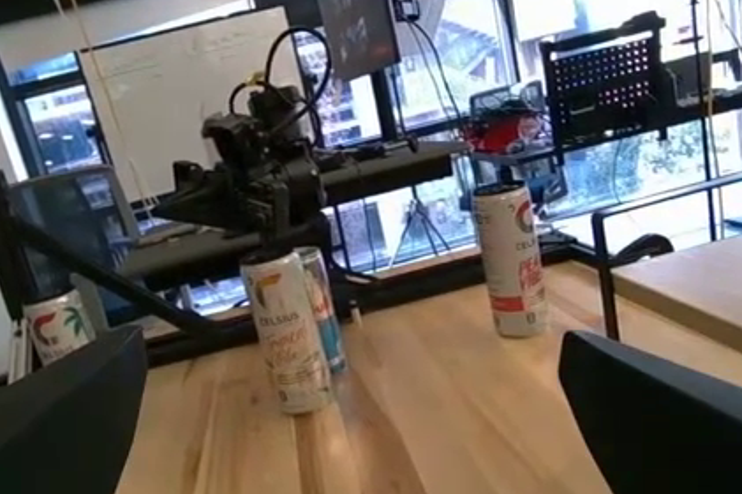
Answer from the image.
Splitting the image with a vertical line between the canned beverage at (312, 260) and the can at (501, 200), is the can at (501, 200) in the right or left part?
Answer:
right
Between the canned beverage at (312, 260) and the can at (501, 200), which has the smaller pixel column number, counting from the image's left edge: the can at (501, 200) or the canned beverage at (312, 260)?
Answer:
the canned beverage
